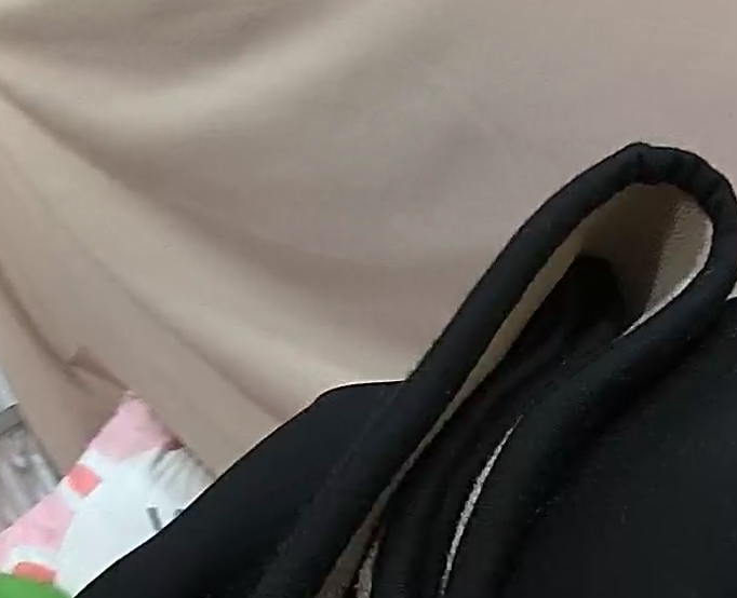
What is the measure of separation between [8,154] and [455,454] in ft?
2.412

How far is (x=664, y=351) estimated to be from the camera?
85 millimetres

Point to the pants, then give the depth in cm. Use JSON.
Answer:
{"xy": [654, 533], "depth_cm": 6.8}

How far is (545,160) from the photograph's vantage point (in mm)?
305

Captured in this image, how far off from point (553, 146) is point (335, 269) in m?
0.168

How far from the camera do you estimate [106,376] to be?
89.8 cm

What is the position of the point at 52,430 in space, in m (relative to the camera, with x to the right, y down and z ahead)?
(-0.476, 0.166, 0.905)

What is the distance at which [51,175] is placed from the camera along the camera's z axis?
60.3 centimetres

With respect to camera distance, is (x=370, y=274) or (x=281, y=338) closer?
(x=370, y=274)

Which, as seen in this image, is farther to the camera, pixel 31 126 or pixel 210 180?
pixel 31 126

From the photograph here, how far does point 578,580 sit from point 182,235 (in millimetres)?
478

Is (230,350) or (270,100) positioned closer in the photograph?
(270,100)

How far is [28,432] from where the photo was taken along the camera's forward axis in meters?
0.912

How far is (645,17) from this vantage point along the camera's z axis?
9.84 inches

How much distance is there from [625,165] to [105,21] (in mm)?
433

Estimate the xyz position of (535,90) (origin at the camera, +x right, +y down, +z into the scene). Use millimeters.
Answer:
(71, -98, 291)

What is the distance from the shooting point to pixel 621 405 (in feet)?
0.273

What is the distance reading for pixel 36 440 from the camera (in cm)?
91.6
